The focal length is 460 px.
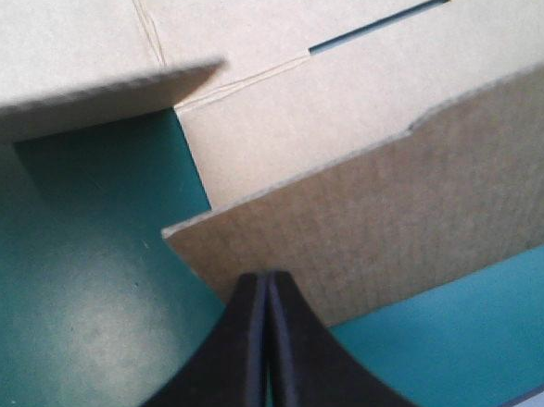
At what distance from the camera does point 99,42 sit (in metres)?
0.186

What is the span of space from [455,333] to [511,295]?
0.026 m

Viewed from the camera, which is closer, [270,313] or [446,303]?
[270,313]

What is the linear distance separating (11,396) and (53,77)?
0.423 feet

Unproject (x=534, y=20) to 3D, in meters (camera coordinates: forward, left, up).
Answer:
(0.184, -0.104, 0.073)

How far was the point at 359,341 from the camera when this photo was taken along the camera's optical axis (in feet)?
0.596

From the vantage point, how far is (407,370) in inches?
7.12

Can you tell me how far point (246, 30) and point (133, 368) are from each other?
5.63 inches

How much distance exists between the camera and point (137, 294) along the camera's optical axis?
0.602ft

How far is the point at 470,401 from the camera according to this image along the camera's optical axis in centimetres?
18.0

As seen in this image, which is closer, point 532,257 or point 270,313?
point 270,313

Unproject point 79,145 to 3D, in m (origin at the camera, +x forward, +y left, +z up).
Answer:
(0.185, 0.078, 0.024)

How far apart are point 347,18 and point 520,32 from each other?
0.068 m

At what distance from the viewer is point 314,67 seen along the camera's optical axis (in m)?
0.185

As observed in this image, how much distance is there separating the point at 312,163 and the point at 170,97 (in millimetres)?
60

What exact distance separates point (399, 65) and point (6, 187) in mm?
166

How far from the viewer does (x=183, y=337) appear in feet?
0.599

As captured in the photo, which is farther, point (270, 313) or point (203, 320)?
point (203, 320)

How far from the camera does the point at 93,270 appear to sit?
7.24 inches

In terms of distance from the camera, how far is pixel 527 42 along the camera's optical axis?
0.184 metres

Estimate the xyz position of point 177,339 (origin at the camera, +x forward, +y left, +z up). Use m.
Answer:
(0.183, 0.037, -0.054)
